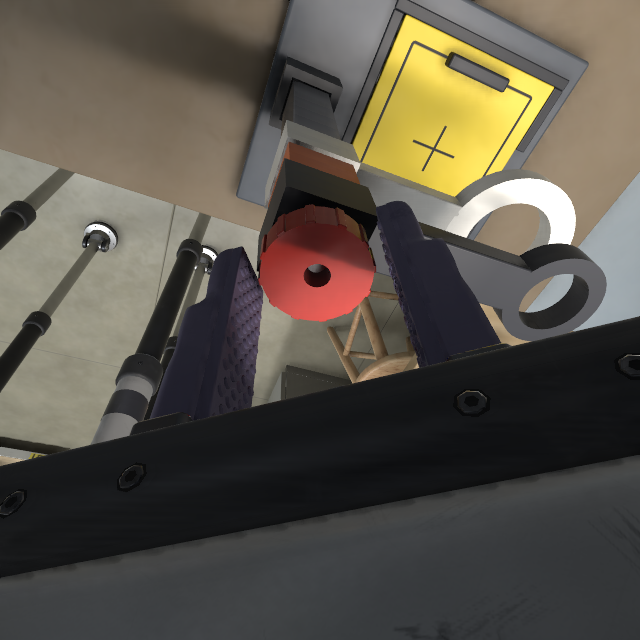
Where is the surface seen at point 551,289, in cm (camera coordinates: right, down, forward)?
(26.4, -3.5, 50.4)

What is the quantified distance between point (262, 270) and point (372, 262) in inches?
1.35

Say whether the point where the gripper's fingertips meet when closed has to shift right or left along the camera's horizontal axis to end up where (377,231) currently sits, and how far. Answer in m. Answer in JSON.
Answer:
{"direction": "right", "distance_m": 0.023}

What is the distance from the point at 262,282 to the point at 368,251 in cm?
3.5

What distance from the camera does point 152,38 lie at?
13.11 inches

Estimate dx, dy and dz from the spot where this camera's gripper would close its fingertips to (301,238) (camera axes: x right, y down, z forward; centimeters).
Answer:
(-0.4, -0.1, -1.9)

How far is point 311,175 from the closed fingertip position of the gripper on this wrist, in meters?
0.029

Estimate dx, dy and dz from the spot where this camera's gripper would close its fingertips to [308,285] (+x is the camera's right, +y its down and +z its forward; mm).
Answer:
(-2, 12, -9)

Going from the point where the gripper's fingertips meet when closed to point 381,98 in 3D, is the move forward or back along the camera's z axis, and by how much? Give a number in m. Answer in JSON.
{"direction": "forward", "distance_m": 0.195}

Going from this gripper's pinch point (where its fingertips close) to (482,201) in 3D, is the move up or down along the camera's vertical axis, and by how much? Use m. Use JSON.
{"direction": "up", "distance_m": 0.037}

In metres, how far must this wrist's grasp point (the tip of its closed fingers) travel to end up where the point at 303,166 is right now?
0.035

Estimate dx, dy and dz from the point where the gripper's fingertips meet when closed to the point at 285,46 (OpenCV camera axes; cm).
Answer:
(-2.4, -17.8, 17.5)

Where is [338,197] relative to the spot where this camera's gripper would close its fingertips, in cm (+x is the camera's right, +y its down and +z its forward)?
(0.8, -1.8, 0.0)

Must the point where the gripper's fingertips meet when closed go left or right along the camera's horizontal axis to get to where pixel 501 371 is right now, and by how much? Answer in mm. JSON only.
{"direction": "right", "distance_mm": 27}

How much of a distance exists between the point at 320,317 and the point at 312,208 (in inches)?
1.44

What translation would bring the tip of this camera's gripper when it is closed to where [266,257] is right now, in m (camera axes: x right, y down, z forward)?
(-0.015, 0.004, -0.016)

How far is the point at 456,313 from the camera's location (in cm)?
9.1

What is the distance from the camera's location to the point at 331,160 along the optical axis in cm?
18.9

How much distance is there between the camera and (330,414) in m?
0.064

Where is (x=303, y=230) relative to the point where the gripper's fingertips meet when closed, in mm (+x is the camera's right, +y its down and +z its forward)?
(-4, -3, -21)
